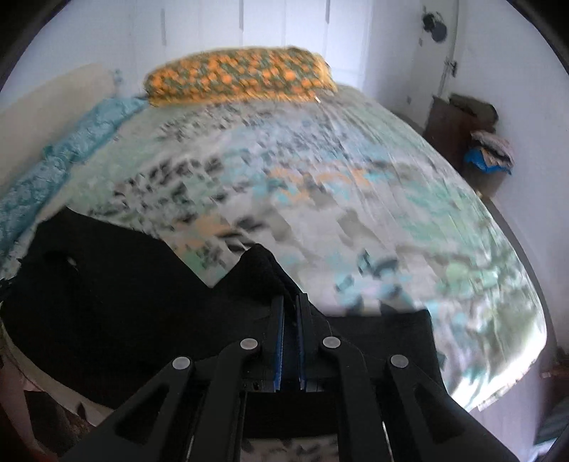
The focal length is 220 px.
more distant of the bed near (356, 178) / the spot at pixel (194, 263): the bed near (356, 178)
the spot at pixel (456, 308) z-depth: 24.2 centimetres
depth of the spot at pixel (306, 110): 73.5 centimetres
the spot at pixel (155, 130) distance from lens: 70.5 centimetres
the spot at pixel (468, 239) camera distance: 32.8 centimetres
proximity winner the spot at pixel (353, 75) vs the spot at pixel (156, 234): the spot at pixel (156, 234)
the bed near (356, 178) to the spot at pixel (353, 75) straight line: 205.9 centimetres
